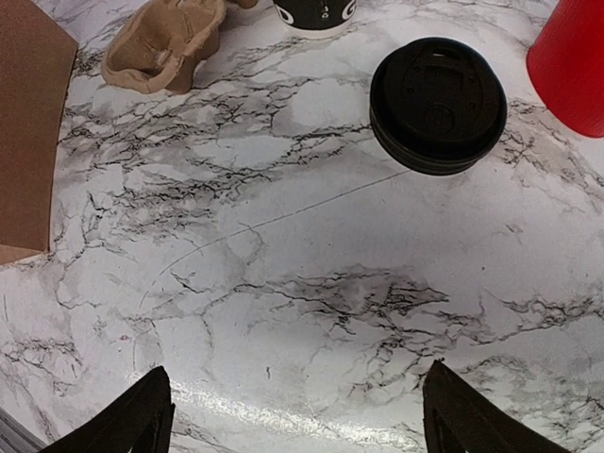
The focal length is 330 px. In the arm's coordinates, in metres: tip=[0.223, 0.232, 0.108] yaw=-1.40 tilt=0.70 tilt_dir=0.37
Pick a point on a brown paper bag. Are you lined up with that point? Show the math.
Brown paper bag: at (36, 49)
Spot straight below the gripper: (322, 345)
Error right in the picture ≈ -0.273 m
Error up in the picture ≈ 0.258 m
Picture right, in the arm's axes = (cos(yaw), sin(yaw)) = (cos(-1.40), sin(-1.40)) = (0.170, -0.985)
Picture up, in the arm's axes = (-sin(yaw), cos(yaw)) = (0.985, 0.170)
Move = error right * picture right + error up * picture up = -0.273 * (0.170, -0.985) + 0.258 * (0.985, 0.170) = (0.208, 0.313) m
New position = tip + move = (0.223, 0.232) + (0.208, 0.313) = (0.431, 0.545) m
Length of the move = sqrt(0.208^2 + 0.313^2) = 0.376 m
Lined up (within 0.02 m)? 0.376 >= 0.02, so no
